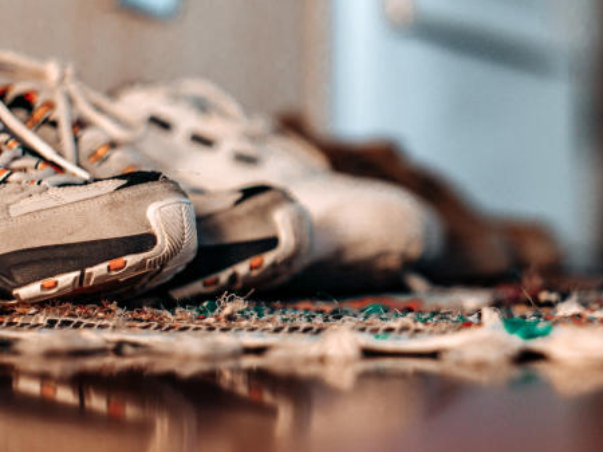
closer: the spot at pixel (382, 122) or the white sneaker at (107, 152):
the white sneaker at (107, 152)
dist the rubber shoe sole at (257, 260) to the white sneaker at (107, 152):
0.104 m
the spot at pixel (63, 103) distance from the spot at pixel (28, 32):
0.273 m
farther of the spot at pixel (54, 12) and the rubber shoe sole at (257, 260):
the spot at pixel (54, 12)
